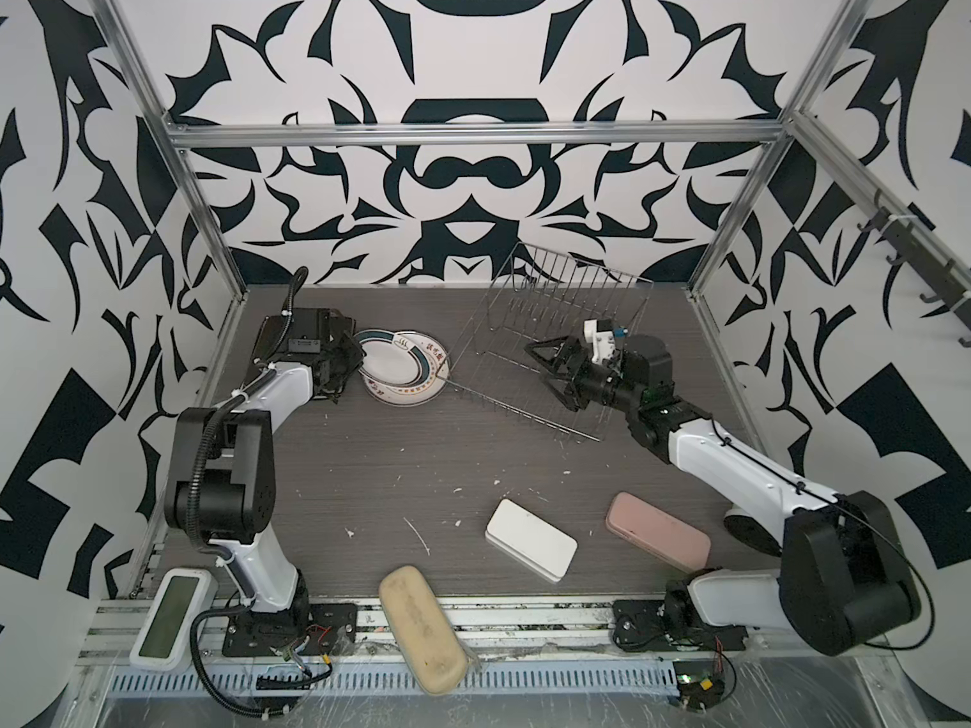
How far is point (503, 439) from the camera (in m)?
0.976
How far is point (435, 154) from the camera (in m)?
1.022
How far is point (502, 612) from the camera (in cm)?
78.1
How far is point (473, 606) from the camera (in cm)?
78.7
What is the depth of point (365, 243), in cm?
118.2
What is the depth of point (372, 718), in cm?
68.4
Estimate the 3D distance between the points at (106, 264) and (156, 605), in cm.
55.2
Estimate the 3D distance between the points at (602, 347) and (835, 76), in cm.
64.6
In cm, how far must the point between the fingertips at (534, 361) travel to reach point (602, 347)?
11.5
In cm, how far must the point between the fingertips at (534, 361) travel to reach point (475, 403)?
20.1
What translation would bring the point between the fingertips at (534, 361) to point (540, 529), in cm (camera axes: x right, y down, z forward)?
0.6, 28.1, -2.2
